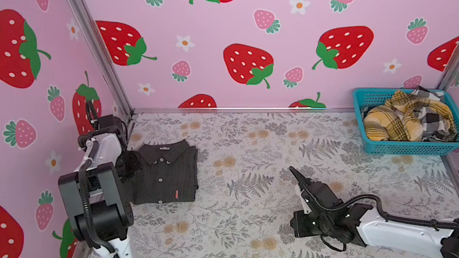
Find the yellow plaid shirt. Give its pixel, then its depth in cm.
(400, 118), 108.0 cm
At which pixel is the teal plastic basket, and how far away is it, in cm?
(363, 98), 117.5 cm
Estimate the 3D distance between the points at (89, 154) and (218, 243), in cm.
43.6
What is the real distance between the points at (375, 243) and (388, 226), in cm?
5.1
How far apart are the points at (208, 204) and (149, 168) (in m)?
0.227
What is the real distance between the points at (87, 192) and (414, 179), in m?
0.943
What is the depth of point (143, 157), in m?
1.043
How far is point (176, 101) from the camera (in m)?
1.250
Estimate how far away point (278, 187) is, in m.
1.019
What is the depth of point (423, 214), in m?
0.964
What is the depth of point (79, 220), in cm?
55.3
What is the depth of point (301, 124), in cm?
120.2
